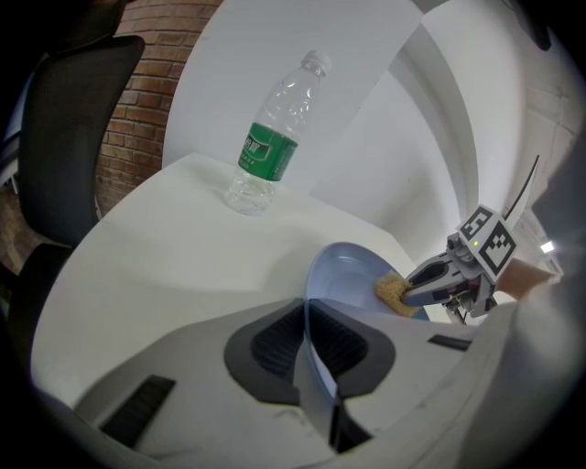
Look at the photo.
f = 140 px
- pixel (406, 135) camera depth (inches): 17.7
- pixel (416, 201) distance from lens (inches): 28.8
- sensor-to-pixel (395, 250) distance (inches): 17.3
- pixel (210, 295) z-depth (inches): 3.9
- range pixel (286, 203) to pixel (395, 250) (inches): 16.8
- line length pixel (396, 128) to pixel (210, 295) (inches): 30.7
- depth reading for pixel (286, 203) (inches): 11.3
